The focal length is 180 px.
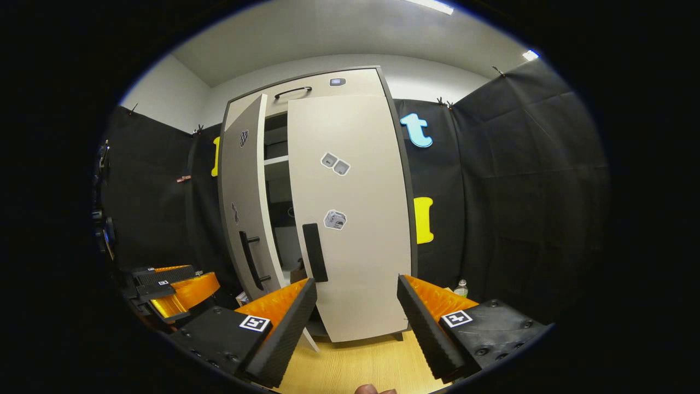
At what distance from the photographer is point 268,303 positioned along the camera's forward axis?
0.090 meters

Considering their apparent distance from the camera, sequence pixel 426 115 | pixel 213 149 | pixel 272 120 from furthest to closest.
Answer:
1. pixel 426 115
2. pixel 213 149
3. pixel 272 120

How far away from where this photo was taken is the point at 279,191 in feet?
2.333

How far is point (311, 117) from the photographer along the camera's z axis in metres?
0.346

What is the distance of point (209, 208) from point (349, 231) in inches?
36.88

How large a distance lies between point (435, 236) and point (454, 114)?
1.047m

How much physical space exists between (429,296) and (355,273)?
312 mm

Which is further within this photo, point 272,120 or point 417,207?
point 417,207

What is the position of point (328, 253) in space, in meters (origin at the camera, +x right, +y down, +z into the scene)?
(-0.049, 0.130, 0.368)

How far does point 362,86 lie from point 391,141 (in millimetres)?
216

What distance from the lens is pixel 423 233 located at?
1057 millimetres

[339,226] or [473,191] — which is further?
[473,191]

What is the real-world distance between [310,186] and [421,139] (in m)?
0.961

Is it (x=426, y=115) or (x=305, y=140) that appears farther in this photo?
(x=426, y=115)

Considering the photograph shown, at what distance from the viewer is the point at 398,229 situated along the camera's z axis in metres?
0.388

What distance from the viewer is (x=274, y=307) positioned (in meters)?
0.088

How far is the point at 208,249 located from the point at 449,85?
2.379 metres

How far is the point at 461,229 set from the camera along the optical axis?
1083 mm

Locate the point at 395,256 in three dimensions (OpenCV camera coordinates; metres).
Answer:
(0.104, 0.148, 0.389)

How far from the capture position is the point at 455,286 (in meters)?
1.102

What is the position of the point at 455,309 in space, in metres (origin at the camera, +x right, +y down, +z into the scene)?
(0.061, 0.072, 0.071)

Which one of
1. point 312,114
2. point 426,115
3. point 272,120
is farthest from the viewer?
point 426,115

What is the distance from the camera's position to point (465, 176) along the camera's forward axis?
1.043 m
